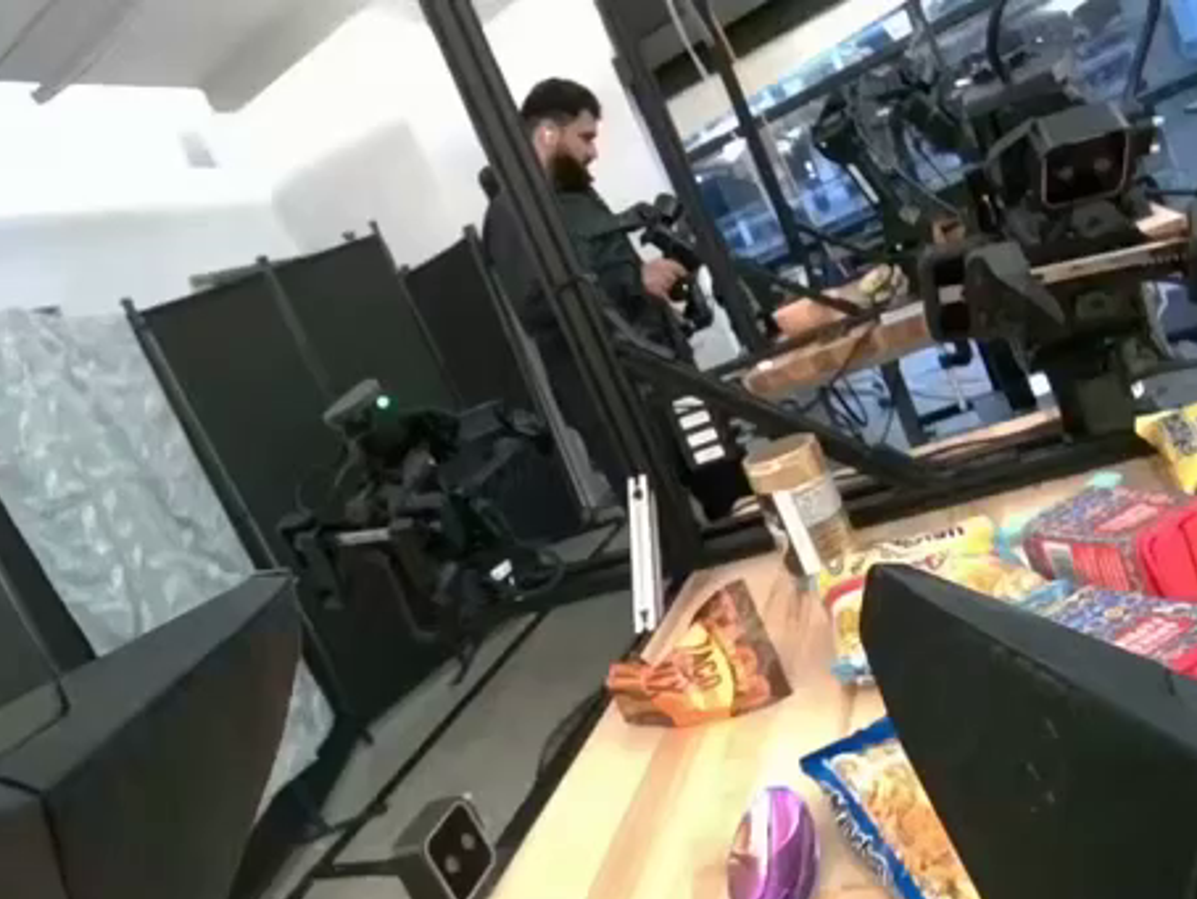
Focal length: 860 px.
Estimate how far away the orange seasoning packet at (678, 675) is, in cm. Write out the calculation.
Actual size ~ 10.9 cm
Edges: (618, 703), (767, 636)
Apparent size = sqrt((767 - 618)**2 + (703 - 636)**2) = 163 px
Depth = focal length * actual size / apparent size = 860 * 10.9 / 163 = 57.5 cm
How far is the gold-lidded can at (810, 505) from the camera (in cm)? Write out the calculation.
Actual size ~ 5.6 cm
Edges: (767, 524), (837, 494)
Apparent size = sqrt((837 - 767)**2 + (524 - 494)**2) = 76 px
Depth = focal length * actual size / apparent size = 860 * 5.6 / 76 = 63.4 cm
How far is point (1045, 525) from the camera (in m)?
0.499
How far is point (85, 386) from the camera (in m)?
2.747
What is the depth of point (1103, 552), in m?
0.456
